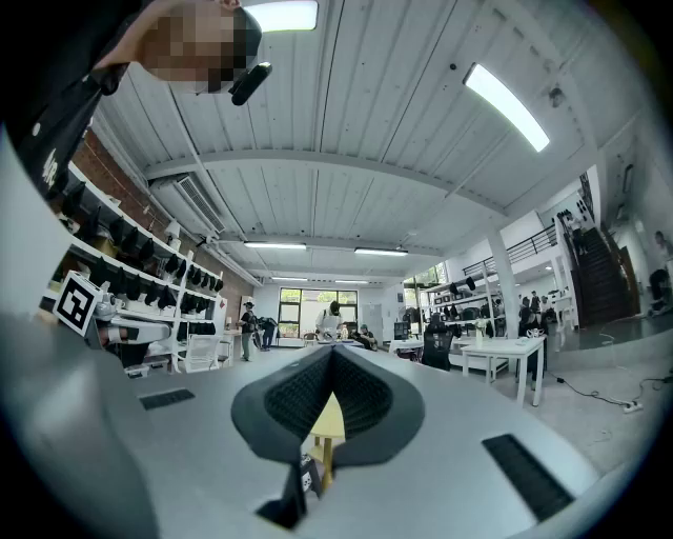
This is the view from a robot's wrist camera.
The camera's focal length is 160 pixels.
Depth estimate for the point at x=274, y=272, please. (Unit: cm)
Approx. 512.0 cm.

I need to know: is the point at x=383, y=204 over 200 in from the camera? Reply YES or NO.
NO.

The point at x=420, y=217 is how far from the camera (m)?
Approx. 2.718 m.

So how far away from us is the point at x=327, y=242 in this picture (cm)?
Approx. 346.6 cm.

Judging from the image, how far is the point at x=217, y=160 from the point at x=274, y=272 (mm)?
Approx. 4040 mm.

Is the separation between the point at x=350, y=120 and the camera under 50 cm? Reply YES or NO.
NO.

